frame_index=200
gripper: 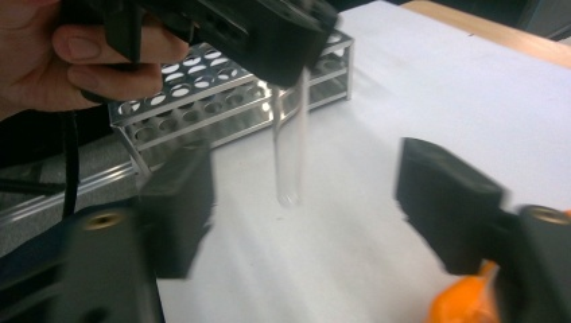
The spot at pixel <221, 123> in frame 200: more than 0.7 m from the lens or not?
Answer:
no
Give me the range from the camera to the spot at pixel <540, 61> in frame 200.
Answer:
Along the camera's viewing axis, the spot at pixel <540, 61> in frame 200 is 0.365 m out.
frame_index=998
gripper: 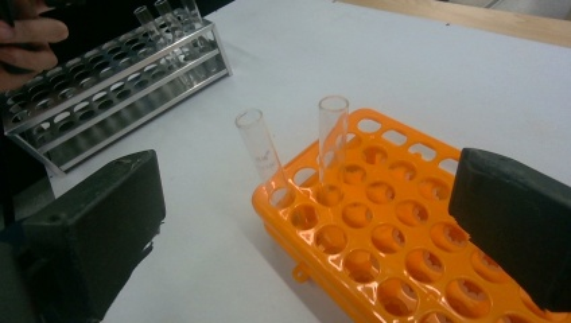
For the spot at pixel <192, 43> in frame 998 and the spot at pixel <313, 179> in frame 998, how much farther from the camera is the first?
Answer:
Taking the spot at pixel <313, 179> in frame 998 as the reference, the spot at pixel <192, 43> in frame 998 is farther away by 0.156 m.
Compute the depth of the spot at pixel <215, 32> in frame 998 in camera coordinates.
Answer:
Relative to the camera, the spot at pixel <215, 32> in frame 998 sits at a depth of 0.360 m.
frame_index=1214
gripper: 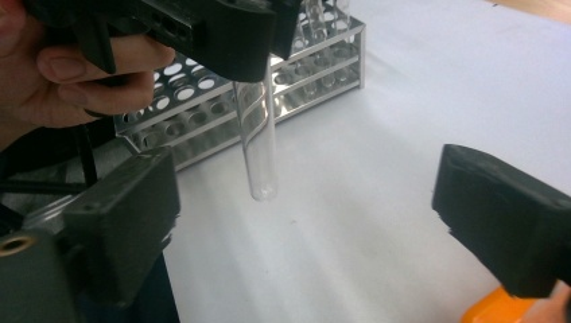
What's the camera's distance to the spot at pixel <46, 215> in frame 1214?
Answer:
The z-distance from the camera to the spot at pixel <46, 215> in frame 1214 is 1.168 m.
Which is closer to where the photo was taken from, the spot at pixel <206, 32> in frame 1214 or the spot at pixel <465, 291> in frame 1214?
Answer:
Measured from the camera, the closer of the spot at pixel <206, 32> in frame 1214 and the spot at pixel <465, 291> in frame 1214 is the spot at pixel <206, 32> in frame 1214.
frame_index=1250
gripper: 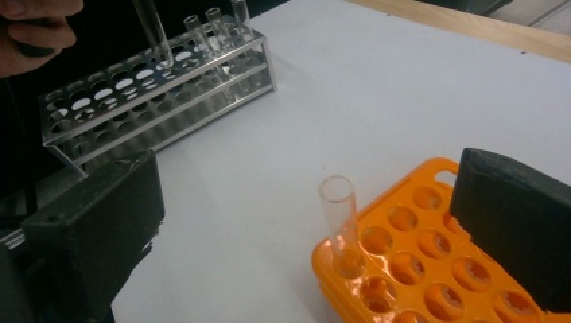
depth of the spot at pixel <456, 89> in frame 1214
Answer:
The camera depth at the spot at pixel <456, 89> in frame 1214 is 0.301 m.
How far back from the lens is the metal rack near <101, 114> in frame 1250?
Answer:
The camera sees the metal rack near <101, 114> in frame 1250 at a depth of 0.279 m.
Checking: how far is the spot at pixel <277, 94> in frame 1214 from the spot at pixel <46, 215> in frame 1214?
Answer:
distance from the spot at pixel <277, 94> in frame 1214 to the spot at pixel <46, 215> in frame 1214 is roughly 1.330 m
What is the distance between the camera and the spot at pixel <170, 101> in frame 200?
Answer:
Looking through the camera, the spot at pixel <170, 101> in frame 200 is about 0.256 m away.
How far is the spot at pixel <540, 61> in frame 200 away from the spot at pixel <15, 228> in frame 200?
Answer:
The direct distance between the spot at pixel <540, 61> in frame 200 and the spot at pixel <15, 228> in frame 200 works out to 1.560 m.
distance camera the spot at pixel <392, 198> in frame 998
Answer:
As far as I can tell, the spot at pixel <392, 198> in frame 998 is 0.183 m from the camera.
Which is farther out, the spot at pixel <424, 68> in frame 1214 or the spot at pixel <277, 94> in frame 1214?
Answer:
Of the spot at pixel <424, 68> in frame 1214 and the spot at pixel <277, 94> in frame 1214, the one with the larger depth is the spot at pixel <424, 68> in frame 1214.
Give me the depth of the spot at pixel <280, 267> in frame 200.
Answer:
Seen from the camera, the spot at pixel <280, 267> in frame 200 lies at a depth of 0.218 m.
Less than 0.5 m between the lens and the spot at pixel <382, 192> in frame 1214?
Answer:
yes
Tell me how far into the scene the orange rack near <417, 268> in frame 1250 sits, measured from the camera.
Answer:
The distance from the camera to the orange rack near <417, 268> in frame 1250 is 0.162 m.
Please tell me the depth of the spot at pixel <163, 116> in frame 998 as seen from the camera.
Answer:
The distance from the camera to the spot at pixel <163, 116> in frame 998 is 0.370 m.
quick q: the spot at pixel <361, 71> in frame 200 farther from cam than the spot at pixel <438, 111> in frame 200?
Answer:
yes
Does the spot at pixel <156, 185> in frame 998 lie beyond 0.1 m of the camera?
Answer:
no
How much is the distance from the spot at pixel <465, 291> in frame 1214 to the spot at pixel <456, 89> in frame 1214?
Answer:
The spot at pixel <465, 291> in frame 1214 and the spot at pixel <456, 89> in frame 1214 sit about 0.205 m from each other.
